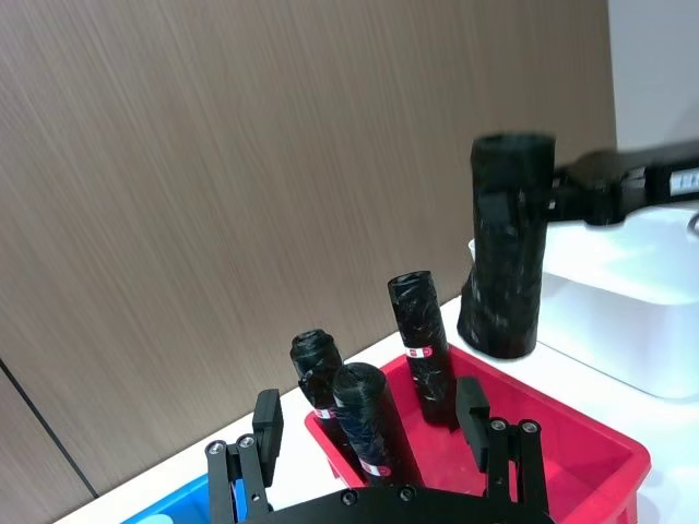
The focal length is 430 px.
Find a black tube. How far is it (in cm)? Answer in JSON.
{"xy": [367, 414], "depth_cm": 29.4}
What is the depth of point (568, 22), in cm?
71.6
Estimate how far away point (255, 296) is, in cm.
55.7
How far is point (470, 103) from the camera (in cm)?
65.6
